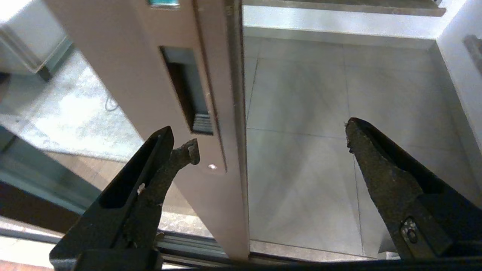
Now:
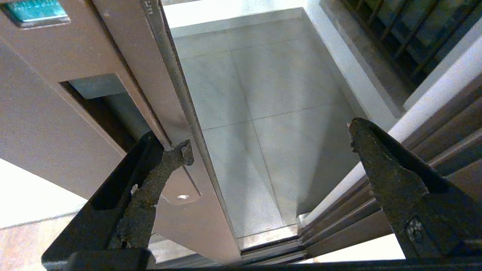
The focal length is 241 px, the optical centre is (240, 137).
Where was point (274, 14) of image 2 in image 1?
[400, 40]
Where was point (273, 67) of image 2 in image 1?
[386, 94]
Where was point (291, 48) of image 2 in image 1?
[410, 79]
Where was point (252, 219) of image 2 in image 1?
[331, 236]
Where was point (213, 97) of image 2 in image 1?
[318, 106]
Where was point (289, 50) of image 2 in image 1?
[407, 81]
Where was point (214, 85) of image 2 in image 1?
[321, 94]
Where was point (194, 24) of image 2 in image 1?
[314, 31]
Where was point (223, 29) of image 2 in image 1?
[342, 43]
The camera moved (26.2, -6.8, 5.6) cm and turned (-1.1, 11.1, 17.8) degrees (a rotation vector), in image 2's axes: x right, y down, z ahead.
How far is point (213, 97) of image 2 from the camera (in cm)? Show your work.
In image 1: (318, 106)
Lens distortion: small
With the camera's turn undone = (318, 106) rotated by (1.1, -11.1, -17.8) degrees = (257, 88)
Disparity in x = 257 − 213 = 44 px
Pixels from centre = 257 − 240 = 17 px
Depth = (focal length × move right − pixels from centre × move ahead) ÷ disparity = (241 × 26.2 − 17 × 5.6) ÷ 44 = (6314.2 − 95.2) ÷ 44 = 6219 ÷ 44 = 141.3 cm
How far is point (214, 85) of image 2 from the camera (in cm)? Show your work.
In image 1: (321, 94)
Lens distortion: small
With the camera's turn undone = (321, 94) rotated by (1.1, -11.1, -17.8) degrees = (256, 76)
Disparity in x = 256 − 214 = 42 px
Pixels from centre = 256 − 240 = 16 px
Depth = (focal length × move right − pixels from centre × move ahead) ÷ disparity = (241 × 26.2 − 16 × 5.6) ÷ 42 = (6314.2 − 89.6) ÷ 42 = 6224.6 ÷ 42 = 148.2 cm
